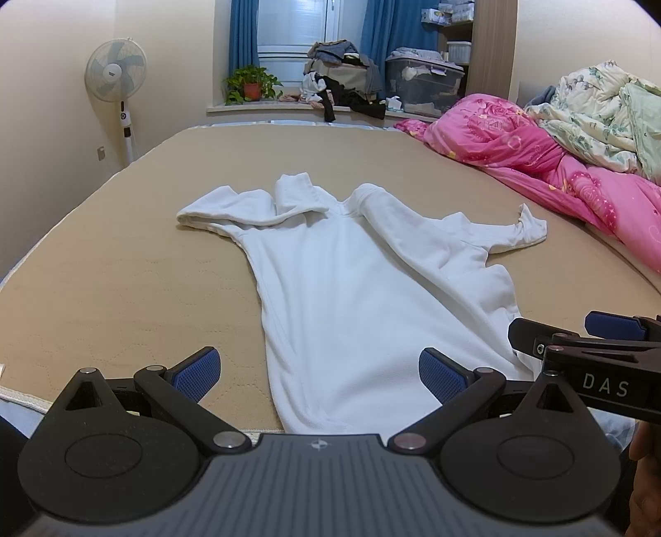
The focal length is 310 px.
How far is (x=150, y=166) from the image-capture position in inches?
32.53

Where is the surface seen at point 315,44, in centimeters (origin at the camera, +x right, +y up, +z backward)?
(-9.3, 181.1, -189.0)

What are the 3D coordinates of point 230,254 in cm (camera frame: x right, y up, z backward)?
(-14.6, 3.7, -45.3)

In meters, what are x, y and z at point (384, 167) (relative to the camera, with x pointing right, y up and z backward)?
(0.178, 0.344, -0.903)

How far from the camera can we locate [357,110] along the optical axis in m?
1.922

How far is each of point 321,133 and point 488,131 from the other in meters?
0.721

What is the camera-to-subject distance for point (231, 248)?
46.4 cm

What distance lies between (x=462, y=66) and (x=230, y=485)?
275.9 cm

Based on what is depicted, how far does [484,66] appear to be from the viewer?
1.719 metres

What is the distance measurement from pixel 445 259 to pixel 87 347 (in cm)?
52.7

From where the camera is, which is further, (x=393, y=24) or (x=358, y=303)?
(x=393, y=24)

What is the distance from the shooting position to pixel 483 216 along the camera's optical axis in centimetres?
67.7

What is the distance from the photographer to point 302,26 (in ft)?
6.710

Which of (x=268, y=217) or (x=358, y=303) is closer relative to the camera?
(x=358, y=303)

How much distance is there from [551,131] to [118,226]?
4.753 ft

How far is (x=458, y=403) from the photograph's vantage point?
0.076m

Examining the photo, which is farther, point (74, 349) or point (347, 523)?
point (74, 349)

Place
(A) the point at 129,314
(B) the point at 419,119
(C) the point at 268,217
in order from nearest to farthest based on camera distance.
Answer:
(A) the point at 129,314
(C) the point at 268,217
(B) the point at 419,119

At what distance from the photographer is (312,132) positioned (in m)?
1.261

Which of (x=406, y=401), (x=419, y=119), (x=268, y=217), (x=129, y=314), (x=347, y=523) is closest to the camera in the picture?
(x=347, y=523)

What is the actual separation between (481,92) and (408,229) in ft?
7.155

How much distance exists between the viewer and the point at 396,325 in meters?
0.353

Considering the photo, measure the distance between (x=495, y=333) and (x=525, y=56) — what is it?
254.8cm
